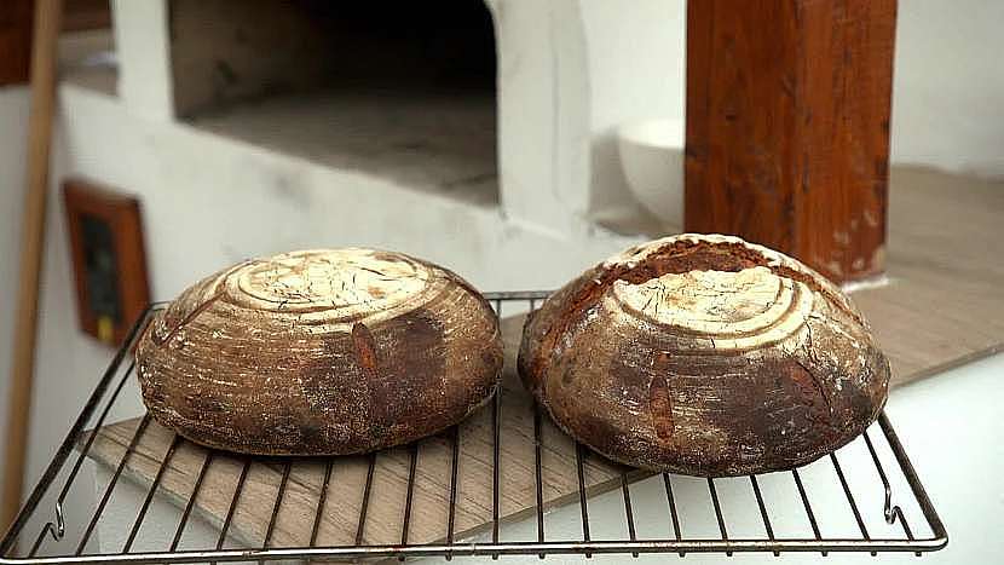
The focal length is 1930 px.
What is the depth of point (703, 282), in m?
1.137
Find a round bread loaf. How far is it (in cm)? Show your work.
Pixel: (321, 353)
Edges: (139, 368), (498, 339)
Span in the image = √((498 - 139)² + (368 - 339)²) = 360 px
Physical span ≈ 20.9 cm
Distance from the camera = focal length · physical span / span in the image = 1930 · 20.9 / 360 = 112.0 cm
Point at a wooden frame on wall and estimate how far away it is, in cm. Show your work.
Pixel: (105, 259)
Edges: (96, 185), (117, 342)
Span in the image = √((117 - 96)² + (342 - 185)²) = 158 px
Physical span ≈ 18.9 cm
Distance from the camera = focal length · physical span / span in the image = 1930 · 18.9 / 158 = 230.9 cm
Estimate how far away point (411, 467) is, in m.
1.120
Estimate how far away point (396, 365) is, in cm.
110.9
